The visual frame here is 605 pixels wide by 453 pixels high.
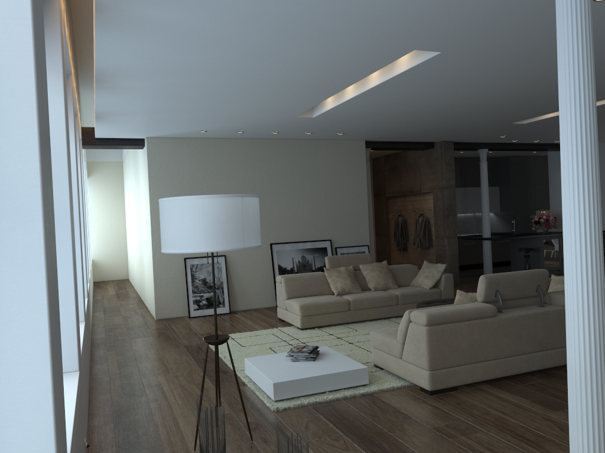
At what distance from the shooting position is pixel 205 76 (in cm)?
519

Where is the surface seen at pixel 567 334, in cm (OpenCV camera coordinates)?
(129, 52, 254)

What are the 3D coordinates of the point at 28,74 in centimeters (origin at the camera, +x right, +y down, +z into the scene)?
(-77, -43, 148)

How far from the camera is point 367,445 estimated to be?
3.52m

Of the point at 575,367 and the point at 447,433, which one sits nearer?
the point at 575,367

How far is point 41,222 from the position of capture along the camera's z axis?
149cm

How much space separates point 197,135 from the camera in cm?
865

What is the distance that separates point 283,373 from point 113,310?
614cm

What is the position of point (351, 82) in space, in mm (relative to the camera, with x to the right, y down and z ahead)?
(533, -1561, 5663)

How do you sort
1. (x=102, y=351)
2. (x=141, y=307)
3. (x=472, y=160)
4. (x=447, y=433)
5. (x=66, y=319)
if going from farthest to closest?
1. (x=472, y=160)
2. (x=141, y=307)
3. (x=102, y=351)
4. (x=447, y=433)
5. (x=66, y=319)

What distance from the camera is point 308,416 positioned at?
13.4 ft

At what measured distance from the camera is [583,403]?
2.48 meters

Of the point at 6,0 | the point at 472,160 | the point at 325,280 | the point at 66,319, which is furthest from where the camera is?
the point at 472,160

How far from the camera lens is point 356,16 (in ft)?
12.5

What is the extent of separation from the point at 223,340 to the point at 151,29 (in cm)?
233

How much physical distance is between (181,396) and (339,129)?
534 centimetres

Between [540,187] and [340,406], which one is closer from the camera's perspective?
[340,406]

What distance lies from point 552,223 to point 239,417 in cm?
1012

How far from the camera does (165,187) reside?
863cm

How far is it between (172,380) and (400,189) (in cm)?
823

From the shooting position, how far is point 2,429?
1454 millimetres

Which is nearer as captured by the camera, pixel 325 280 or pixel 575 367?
pixel 575 367

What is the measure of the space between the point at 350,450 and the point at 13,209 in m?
2.75
